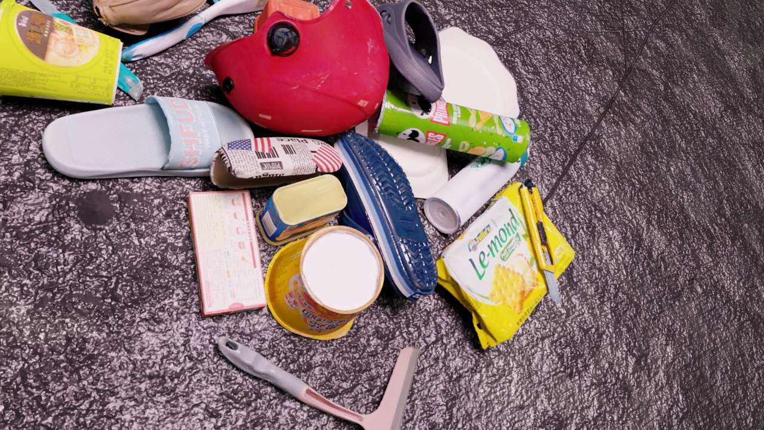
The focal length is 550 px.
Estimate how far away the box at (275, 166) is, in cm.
70.5
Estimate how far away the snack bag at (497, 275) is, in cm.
84.5
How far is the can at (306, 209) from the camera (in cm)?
72.3
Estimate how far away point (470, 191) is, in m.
0.85
